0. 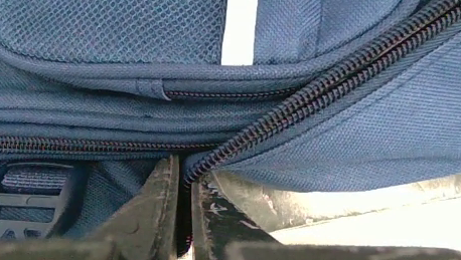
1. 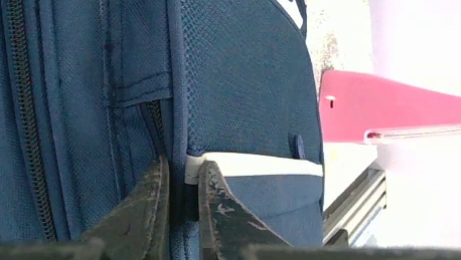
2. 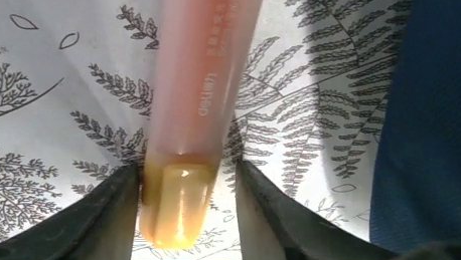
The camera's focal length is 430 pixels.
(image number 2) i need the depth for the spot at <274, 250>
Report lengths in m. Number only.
0.077
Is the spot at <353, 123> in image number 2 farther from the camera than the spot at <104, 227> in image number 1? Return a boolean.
True
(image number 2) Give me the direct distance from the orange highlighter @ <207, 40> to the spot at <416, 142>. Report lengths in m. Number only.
0.055
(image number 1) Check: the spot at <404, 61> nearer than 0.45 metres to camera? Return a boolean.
False
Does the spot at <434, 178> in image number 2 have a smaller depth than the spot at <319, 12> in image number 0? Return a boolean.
True
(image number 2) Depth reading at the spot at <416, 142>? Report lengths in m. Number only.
0.101
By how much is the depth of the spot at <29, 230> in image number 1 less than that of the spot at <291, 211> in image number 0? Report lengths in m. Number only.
0.069
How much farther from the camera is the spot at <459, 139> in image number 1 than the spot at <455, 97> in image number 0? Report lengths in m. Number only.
0.649
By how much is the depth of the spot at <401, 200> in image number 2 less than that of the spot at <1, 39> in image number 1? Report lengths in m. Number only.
0.022
